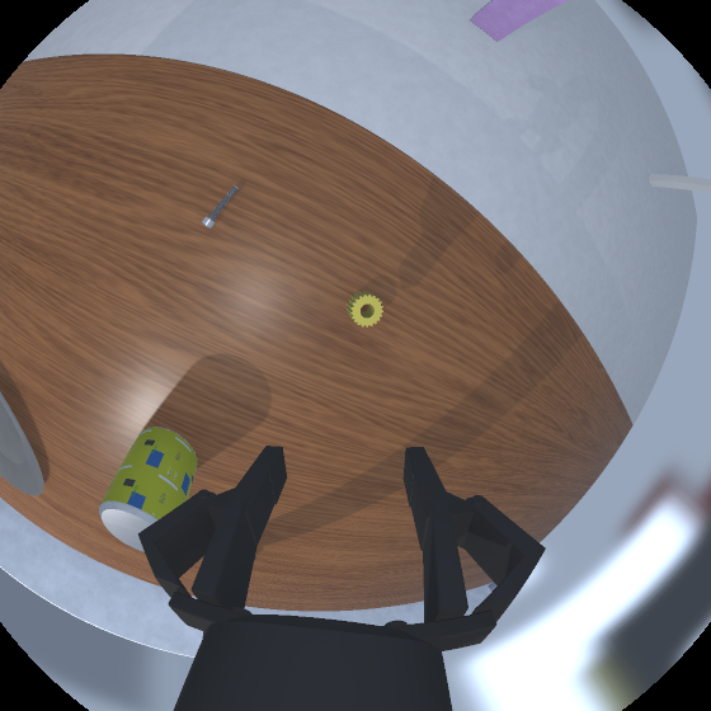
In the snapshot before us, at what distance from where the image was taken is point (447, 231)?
0.224 meters

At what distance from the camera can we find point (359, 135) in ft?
0.577

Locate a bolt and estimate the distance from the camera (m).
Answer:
[219,208], 0.169 m

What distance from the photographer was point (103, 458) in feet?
0.725

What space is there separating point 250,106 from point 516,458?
22.38 inches

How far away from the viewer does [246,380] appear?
0.233 m

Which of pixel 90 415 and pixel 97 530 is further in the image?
pixel 97 530

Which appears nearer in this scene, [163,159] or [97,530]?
[163,159]

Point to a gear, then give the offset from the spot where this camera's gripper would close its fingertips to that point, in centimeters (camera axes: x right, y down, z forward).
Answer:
[370, 312], offset (1.8, -9.2, 8.9)

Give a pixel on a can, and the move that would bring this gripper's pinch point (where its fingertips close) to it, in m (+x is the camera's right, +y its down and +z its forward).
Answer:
(149, 484), offset (-0.159, 0.046, 0.025)

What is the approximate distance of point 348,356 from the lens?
24.7cm

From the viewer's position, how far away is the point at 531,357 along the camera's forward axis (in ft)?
1.008

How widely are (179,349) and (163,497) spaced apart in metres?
0.126

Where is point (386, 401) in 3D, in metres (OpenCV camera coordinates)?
(0.031, 0.047, 0.275)

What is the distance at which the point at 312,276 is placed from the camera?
0.214 metres

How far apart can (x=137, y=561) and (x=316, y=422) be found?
502 mm

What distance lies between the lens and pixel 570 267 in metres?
1.056

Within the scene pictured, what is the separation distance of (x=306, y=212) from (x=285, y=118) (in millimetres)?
86

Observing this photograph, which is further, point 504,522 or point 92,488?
point 92,488

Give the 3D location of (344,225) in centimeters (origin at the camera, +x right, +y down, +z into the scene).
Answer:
(-0.9, -10.4, 20.4)
